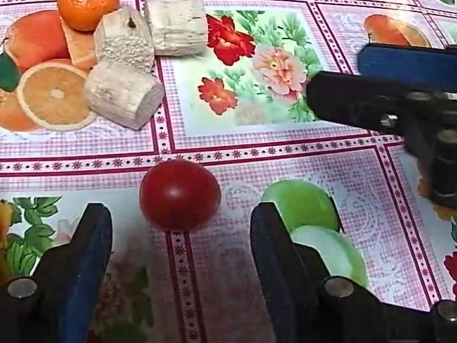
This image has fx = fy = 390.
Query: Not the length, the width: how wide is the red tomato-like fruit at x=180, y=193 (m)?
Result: Approx. 0.032 meters.
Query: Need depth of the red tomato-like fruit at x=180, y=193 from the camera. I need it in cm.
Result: Approx. 15.0 centimeters.
